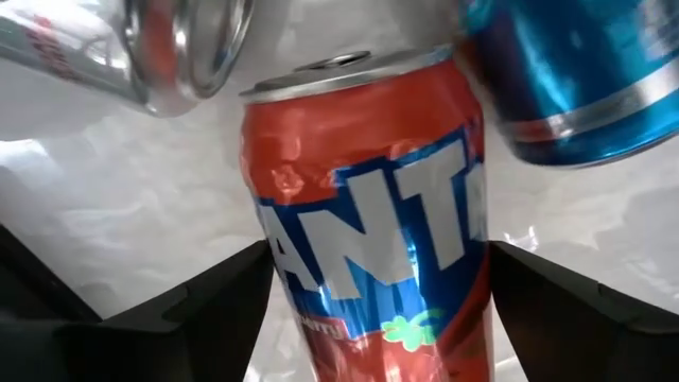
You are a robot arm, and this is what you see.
the Fanta can @ (365,212) in-plane fingertip correction: 5mm to the left, 28mm up
